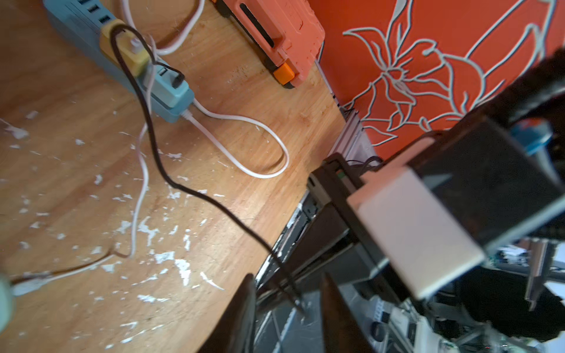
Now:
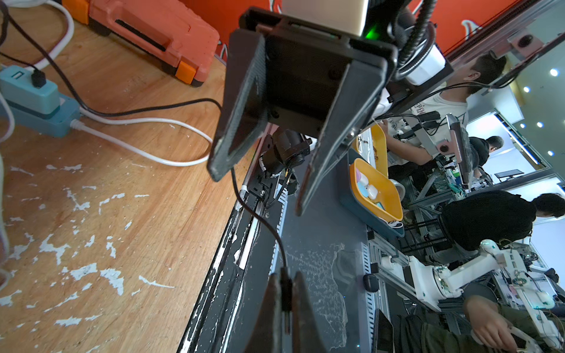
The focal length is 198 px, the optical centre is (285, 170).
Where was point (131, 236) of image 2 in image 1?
[203, 233]
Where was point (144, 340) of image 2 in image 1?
[192, 330]
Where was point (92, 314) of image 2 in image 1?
[163, 296]
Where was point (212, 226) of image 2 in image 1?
[265, 239]
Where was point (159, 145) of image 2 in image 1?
[243, 146]
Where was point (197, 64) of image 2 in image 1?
[298, 70]
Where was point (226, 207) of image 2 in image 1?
[280, 223]
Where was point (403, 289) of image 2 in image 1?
[402, 344]
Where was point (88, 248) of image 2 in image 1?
[171, 236]
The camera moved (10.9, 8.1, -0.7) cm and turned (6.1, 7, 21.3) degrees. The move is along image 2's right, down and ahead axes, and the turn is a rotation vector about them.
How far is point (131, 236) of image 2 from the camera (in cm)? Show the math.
Match in image 1: (203, 233)
Lens distortion: small
Without the rotation = (203, 233) rotated by (-6.1, -7, -21.3) degrees = (205, 294)
Parallax in x = 205 − 131 = 74 px
Pixels from centre = 205 − 285 = -80 px
Depth = (focal length × move right − pixels from centre × move ahead) / parallax = (198 × 10.9 − (-80) × (-0.7)) / 74 = (2158.2 − 56) / 74 = 2102.2 / 74 = 28.4 cm
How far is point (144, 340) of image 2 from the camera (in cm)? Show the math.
Match in image 1: (192, 330)
Lens distortion: small, but non-square pixels can throw off triangulation
Estimated depth ≈ 25.4 cm
